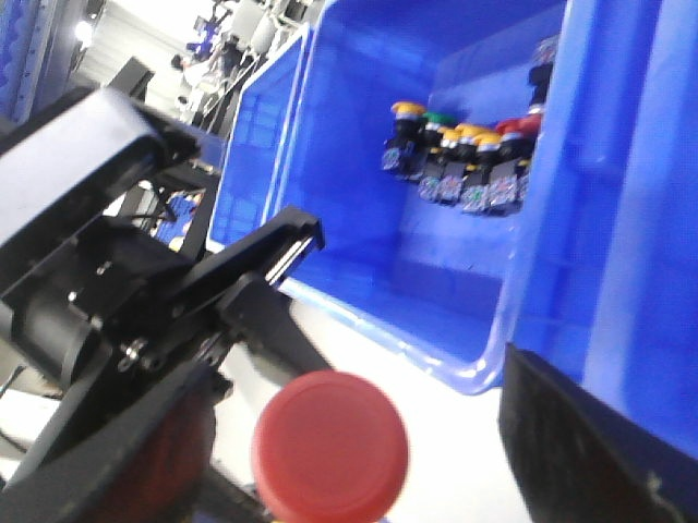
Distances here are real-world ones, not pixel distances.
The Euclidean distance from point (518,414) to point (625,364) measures 7.4 cm.
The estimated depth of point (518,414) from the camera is 10.6 cm.
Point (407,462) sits 12.2 cm from the camera.
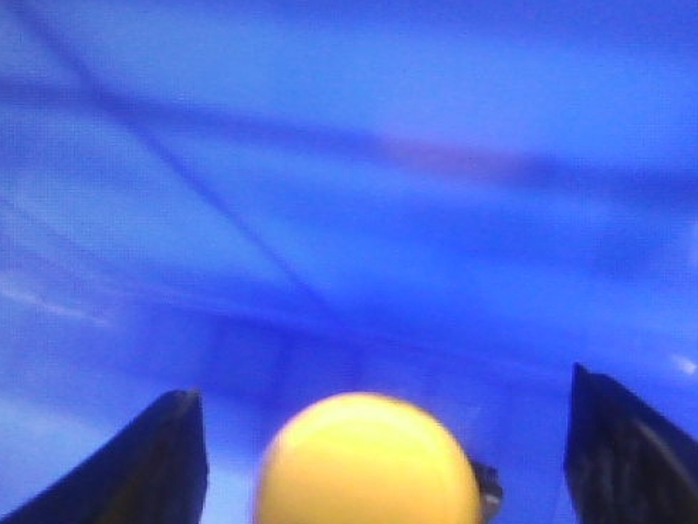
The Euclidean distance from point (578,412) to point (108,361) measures 14.6 cm.
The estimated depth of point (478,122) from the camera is 7.3 cm.
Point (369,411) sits 11.3 cm from the camera.
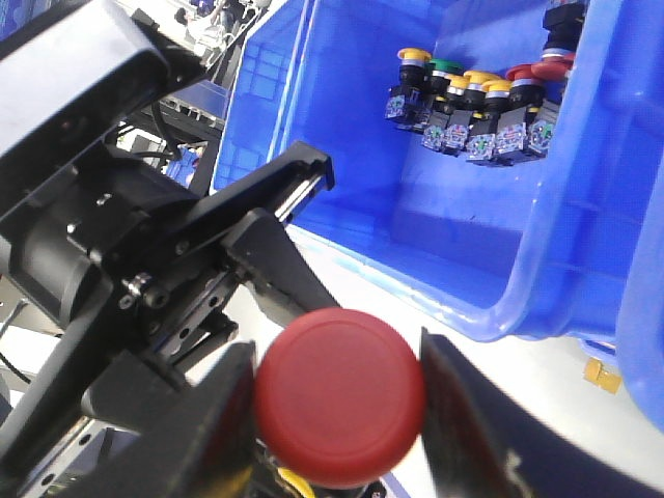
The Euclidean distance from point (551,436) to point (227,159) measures 84.0 cm.
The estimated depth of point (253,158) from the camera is 88.1 cm.
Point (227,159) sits 87.0 cm from the camera.
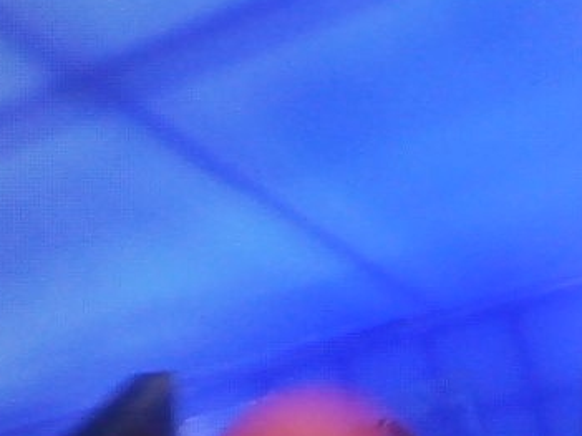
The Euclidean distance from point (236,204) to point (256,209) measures 0.3 cm.
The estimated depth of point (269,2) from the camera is 6.6 cm.
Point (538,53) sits 7.9 cm from the camera.
